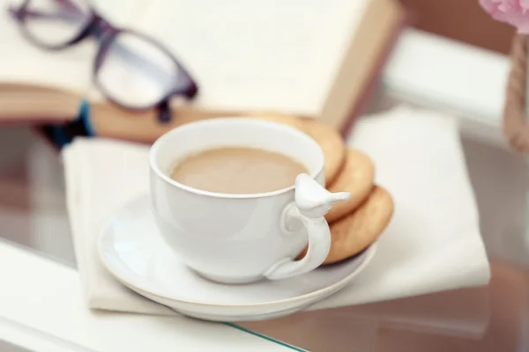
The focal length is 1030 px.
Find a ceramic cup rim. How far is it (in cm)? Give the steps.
Pixel: (230, 121)
Edge pixels: (149, 157), (322, 151)
Apparent size = √((322 − 149)² + (157 − 151)²) = 173 px
Physical size ≈ 9.0 cm
Depth = focal length × physical size / apparent size = 1030 × 9.0 / 173 = 53.6 cm
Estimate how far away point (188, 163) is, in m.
0.547
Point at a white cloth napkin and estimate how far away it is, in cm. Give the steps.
Pixel: (402, 247)
Edge pixels: (70, 212), (476, 209)
Apparent size = √((476 − 70)² + (212 − 209)²) = 406 px
Physical size ≈ 23.6 cm
Depth = focal length × physical size / apparent size = 1030 × 23.6 / 406 = 59.9 cm
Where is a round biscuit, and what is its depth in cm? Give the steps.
Pixel: (359, 227)
Edge pixels: (322, 264), (391, 196)
Apparent size = √((391 − 322)² + (264 − 196)²) = 97 px
Physical size ≈ 5.0 cm
Depth = focal length × physical size / apparent size = 1030 × 5.0 / 97 = 53.1 cm
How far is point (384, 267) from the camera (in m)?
0.547
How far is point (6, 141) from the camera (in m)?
0.699
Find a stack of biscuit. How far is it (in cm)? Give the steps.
Pixel: (352, 179)
Edge pixels: (313, 120), (369, 245)
Apparent size = √((369 − 313)² + (245 − 120)²) = 137 px
Physical size ≈ 7.3 cm
Depth = focal length × physical size / apparent size = 1030 × 7.3 / 137 = 54.9 cm
